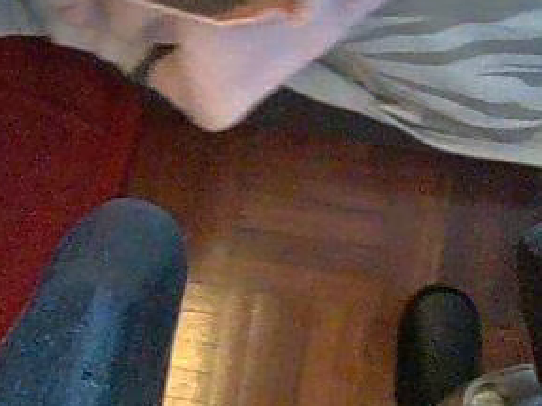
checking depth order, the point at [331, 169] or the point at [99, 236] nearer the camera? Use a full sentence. Of the point at [331, 169] and the point at [99, 236], nearest the camera position is the point at [99, 236].
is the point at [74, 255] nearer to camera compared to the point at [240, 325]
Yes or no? Yes
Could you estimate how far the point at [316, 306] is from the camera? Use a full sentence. Measured from the camera, the point at [316, 306] is 64.3 centimeters away.
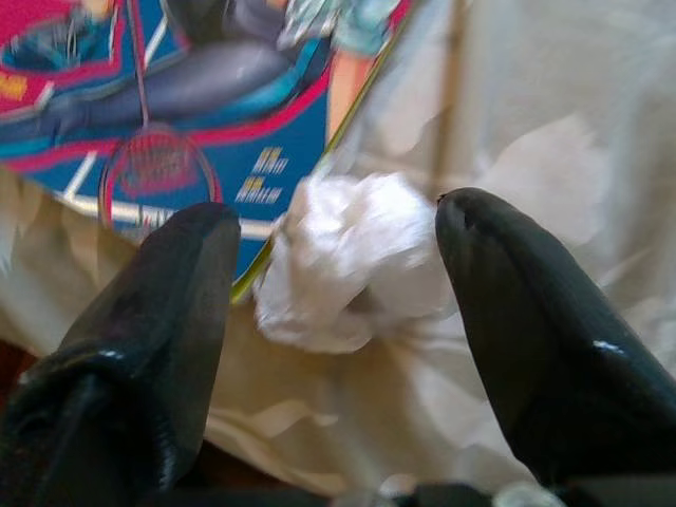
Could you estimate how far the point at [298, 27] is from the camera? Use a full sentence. Measured from the camera, the point at [298, 27] is 13.2 centimeters away.
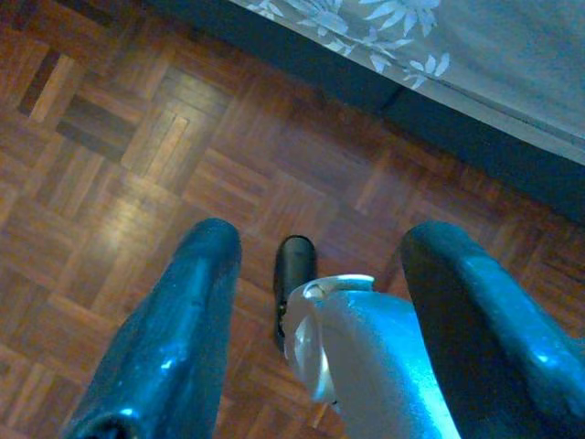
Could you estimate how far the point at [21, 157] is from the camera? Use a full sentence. Measured from the camera, the point at [21, 157] is 65.3 centimeters away.
